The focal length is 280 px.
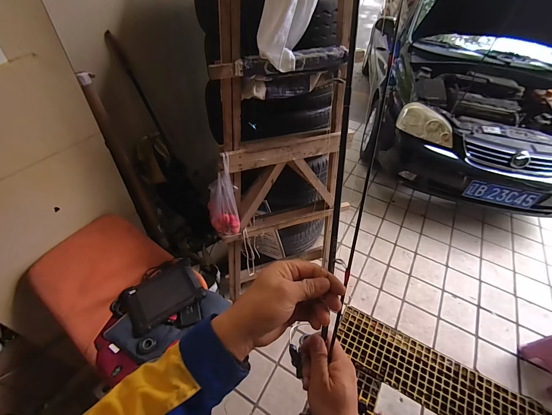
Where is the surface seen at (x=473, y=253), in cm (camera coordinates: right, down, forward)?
(144.8, 33.6, 203.8)

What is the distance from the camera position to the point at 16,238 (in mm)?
947

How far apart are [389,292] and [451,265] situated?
0.54 meters

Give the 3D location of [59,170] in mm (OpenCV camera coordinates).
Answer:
(-755, -129, 972)

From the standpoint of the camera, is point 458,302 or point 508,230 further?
point 508,230

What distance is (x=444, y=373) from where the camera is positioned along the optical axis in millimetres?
1473

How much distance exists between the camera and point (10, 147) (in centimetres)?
83.3

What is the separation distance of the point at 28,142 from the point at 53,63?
0.835 feet

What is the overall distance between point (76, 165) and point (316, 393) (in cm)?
108.6

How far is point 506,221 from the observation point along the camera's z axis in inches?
89.84

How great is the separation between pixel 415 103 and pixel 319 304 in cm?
212.2

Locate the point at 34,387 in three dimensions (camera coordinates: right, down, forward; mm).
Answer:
(-1088, 808, 1251)

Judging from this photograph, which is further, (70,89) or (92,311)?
(92,311)

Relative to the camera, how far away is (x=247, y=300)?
332 millimetres

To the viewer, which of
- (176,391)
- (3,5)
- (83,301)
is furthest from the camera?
(83,301)

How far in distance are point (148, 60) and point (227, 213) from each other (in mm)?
743

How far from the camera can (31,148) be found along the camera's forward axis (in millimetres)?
884

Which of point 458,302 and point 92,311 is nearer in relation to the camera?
point 92,311

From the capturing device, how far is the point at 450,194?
2025 mm

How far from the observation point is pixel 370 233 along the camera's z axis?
215.0 cm

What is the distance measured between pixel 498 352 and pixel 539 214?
1.17m

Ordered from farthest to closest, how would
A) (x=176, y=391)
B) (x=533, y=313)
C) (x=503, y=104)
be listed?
(x=503, y=104), (x=533, y=313), (x=176, y=391)

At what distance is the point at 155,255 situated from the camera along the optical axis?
130.5cm
